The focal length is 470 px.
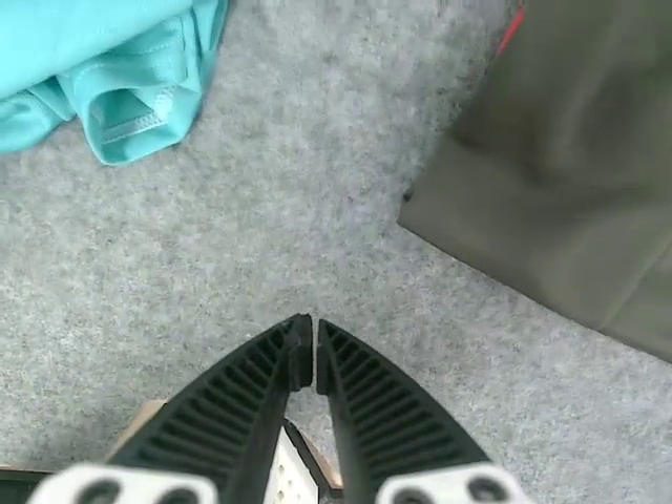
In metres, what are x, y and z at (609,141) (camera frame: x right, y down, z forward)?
(0.108, -0.046, 0.194)

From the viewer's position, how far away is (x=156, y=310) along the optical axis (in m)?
0.24

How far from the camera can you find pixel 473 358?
10.19 inches

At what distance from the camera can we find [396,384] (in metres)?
0.10

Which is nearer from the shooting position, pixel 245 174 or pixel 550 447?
pixel 245 174

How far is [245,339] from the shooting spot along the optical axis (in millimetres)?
250

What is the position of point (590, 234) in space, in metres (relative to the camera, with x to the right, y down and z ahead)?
(0.104, -0.008, 0.202)

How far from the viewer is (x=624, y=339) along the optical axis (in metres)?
0.22

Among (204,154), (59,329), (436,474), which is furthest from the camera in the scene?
(59,329)

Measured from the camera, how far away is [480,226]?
0.21 m

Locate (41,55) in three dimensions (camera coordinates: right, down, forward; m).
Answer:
(-0.120, -0.078, 0.186)

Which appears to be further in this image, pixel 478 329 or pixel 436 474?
pixel 478 329

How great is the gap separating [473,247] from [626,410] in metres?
0.15

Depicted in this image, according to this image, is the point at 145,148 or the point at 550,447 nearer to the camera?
the point at 145,148

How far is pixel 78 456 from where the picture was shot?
26.9 centimetres

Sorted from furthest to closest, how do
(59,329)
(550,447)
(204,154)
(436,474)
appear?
(550,447)
(59,329)
(204,154)
(436,474)

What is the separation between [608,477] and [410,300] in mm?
173

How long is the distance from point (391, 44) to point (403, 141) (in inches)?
1.65

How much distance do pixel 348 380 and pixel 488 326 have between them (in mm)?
165

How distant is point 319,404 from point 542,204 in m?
0.15

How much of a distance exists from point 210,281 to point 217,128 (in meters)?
0.08

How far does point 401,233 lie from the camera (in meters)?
0.24

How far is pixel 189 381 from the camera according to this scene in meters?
0.26
